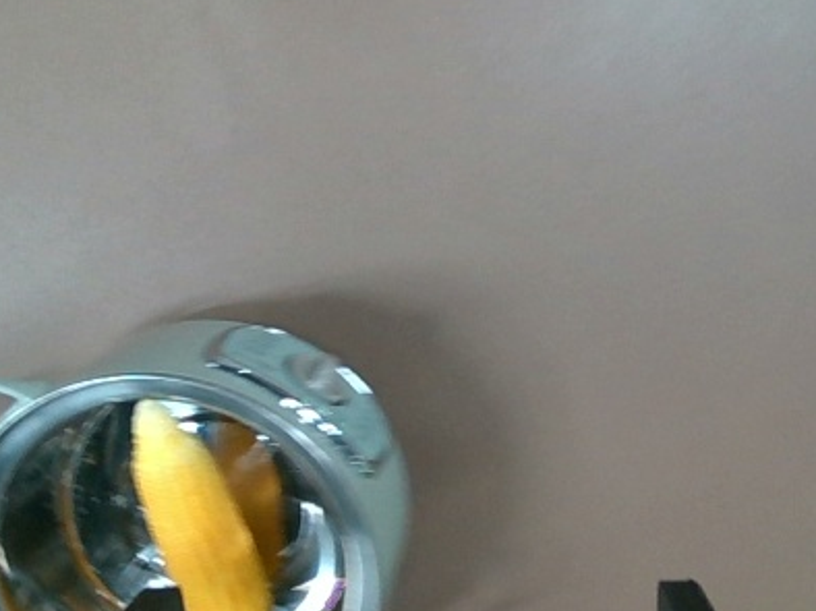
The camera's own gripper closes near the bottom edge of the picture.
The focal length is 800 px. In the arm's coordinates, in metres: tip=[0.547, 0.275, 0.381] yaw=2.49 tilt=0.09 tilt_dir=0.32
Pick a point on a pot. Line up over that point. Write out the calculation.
Pot: at (332, 402)
Going straight down, the gripper lands at: (486, 283)
Offset right in the picture: about -0.082 m
Offset up in the picture: about -0.050 m
Picture right, in the arm's axes = (cos(yaw), sin(yaw)) = (cos(2.49), sin(2.49)) = (-0.795, 0.606)
Picture up, in the arm's axes = (-sin(yaw), cos(yaw)) = (-0.606, -0.795)
Move = offset right * picture right + offset up * picture up = -0.082 * (-0.795, 0.606) + (-0.050) * (-0.606, -0.795) = (0.095, -0.010) m
Goal = tip + move = (0.547, 0.275) + (0.095, -0.010) = (0.642, 0.265) m
Length of the move = sqrt(0.095^2 + (-0.010)^2) = 0.096 m
Lined up already (within 0.02 m)? 0.096 >= 0.02, so no
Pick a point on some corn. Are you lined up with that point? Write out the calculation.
Corn: at (201, 527)
Going straight down, the gripper lands at: (486, 283)
Offset right in the picture: about -0.159 m
Offset up in the picture: about -0.121 m
Picture right, in the arm's axes = (cos(yaw), sin(yaw)) = (cos(2.49), sin(2.49)) = (-0.795, 0.606)
Picture up, in the arm's axes = (-sin(yaw), cos(yaw)) = (-0.606, -0.795)
Move = offset right * picture right + offset up * picture up = -0.159 * (-0.795, 0.606) + (-0.121) * (-0.606, -0.795) = (0.200, 0.000) m
Goal = tip + move = (0.547, 0.275) + (0.200, 0.000) = (0.747, 0.275) m
Length of the move = sqrt(0.200^2 + 0.000^2) = 0.200 m
Lined up (within 0.02 m)? 0.200 >= 0.02, so no
